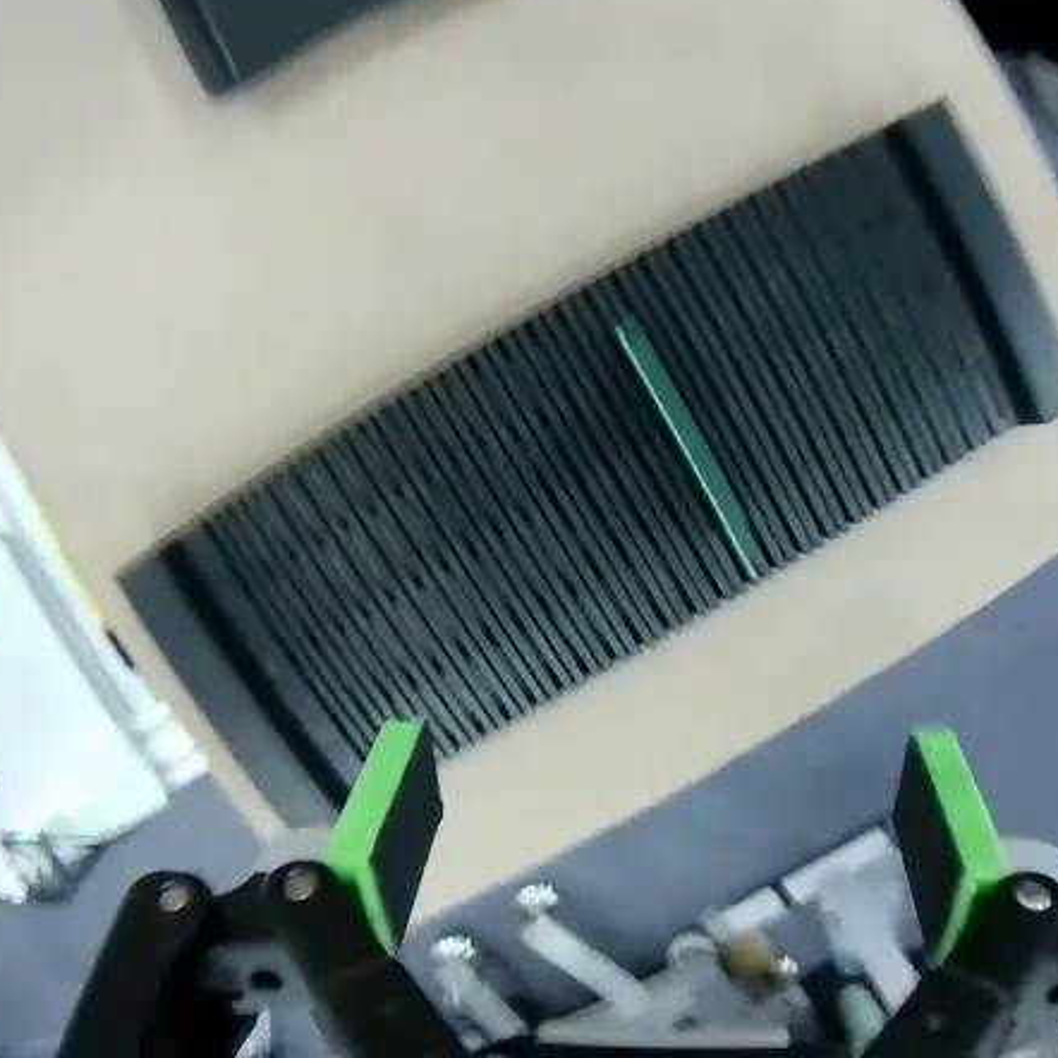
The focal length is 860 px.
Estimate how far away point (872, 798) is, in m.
1.53
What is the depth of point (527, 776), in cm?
46.1
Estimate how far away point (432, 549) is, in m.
0.41
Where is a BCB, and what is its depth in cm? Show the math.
Pixel: (683, 448)
Opposite edges: (624, 322), (758, 568)
Size in the image = √((758 - 624)² + (568 - 322)²) = 280 px
True size ≈ 14.2 cm
Distance = focal length × true size / size in the image = 860 × 14.2 / 280 = 43.6 cm
